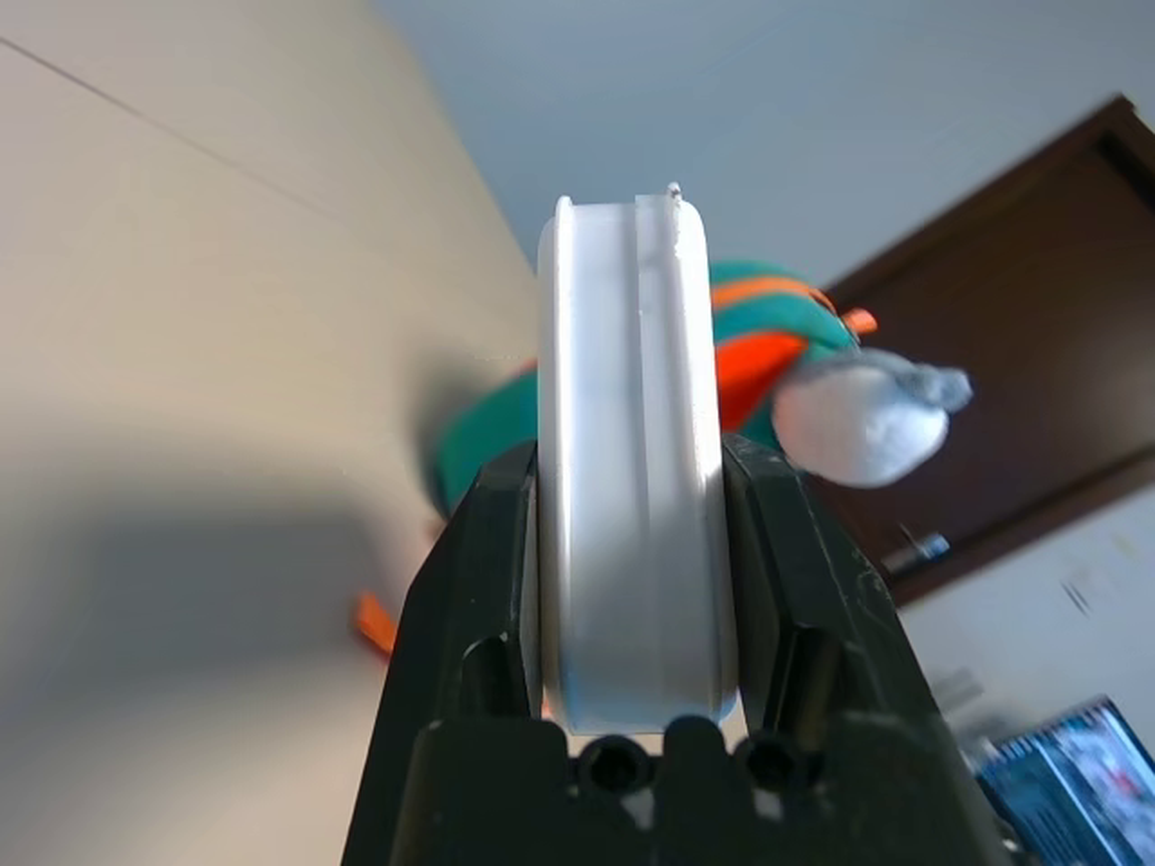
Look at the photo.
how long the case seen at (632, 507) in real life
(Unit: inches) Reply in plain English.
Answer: In the real world, the longest dimension of the case seen at (632, 507) is about 3.4 in.
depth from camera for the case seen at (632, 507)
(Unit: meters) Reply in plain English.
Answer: Relative to the camera, the case seen at (632, 507) sits at a depth of 0.109 m.
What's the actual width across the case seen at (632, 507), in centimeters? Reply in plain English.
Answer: The estimated width of the case seen at (632, 507) is 2.8 cm.
